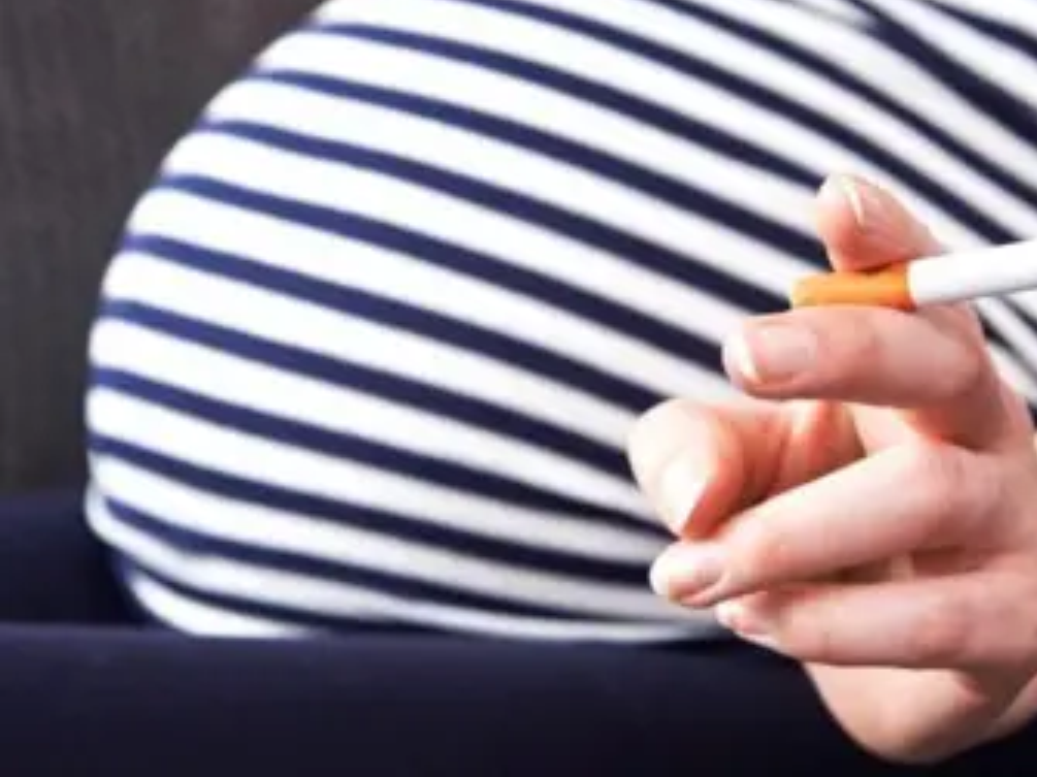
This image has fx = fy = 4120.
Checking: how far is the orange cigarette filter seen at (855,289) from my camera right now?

0.665 meters

